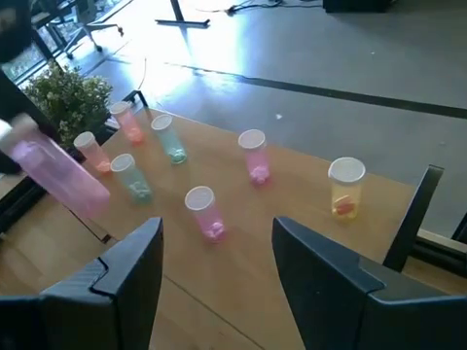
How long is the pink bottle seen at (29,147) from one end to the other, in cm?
6.6 cm.
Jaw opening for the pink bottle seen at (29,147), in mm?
21 mm.
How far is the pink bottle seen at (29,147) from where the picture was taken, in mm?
158 mm.
